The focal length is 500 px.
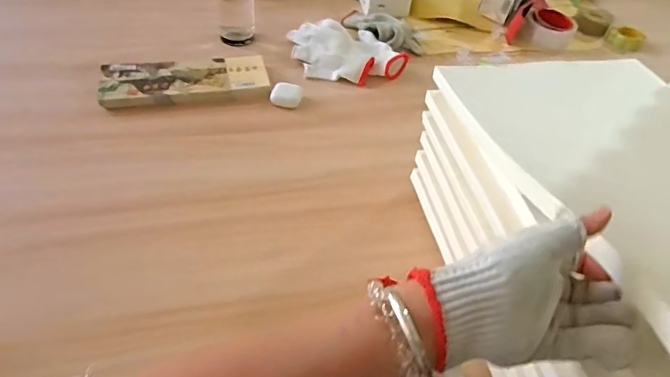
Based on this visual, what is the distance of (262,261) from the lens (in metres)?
0.604

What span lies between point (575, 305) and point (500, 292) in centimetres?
9.1

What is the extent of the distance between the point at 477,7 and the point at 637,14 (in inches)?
13.71

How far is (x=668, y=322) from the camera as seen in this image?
0.966ft

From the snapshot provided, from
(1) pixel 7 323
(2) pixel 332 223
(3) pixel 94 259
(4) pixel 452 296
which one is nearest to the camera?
(4) pixel 452 296

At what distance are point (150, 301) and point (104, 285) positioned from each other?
2.17 inches

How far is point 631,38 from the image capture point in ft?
3.360

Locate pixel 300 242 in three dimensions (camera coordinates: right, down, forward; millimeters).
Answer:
(-43, 67, 627)

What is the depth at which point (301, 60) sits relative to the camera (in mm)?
883

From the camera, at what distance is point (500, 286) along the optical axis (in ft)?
0.961

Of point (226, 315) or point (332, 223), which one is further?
point (332, 223)

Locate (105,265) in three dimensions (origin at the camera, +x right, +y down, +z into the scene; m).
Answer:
(-0.261, 0.088, 0.569)

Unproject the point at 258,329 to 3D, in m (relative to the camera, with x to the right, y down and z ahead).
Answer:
(-0.085, 0.156, 0.557)

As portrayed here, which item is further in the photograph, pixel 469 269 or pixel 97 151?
pixel 97 151

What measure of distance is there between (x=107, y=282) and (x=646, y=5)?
3.951ft

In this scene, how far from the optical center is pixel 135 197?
0.652 m

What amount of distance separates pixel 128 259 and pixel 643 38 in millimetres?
1043

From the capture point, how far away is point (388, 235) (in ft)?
2.111

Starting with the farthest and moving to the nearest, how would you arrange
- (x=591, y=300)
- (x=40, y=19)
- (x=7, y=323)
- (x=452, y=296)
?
(x=40, y=19), (x=7, y=323), (x=591, y=300), (x=452, y=296)

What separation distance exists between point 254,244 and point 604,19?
890mm

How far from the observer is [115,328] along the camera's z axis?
0.528 meters

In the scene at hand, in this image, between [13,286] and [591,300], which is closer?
[591,300]

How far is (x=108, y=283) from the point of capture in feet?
1.826
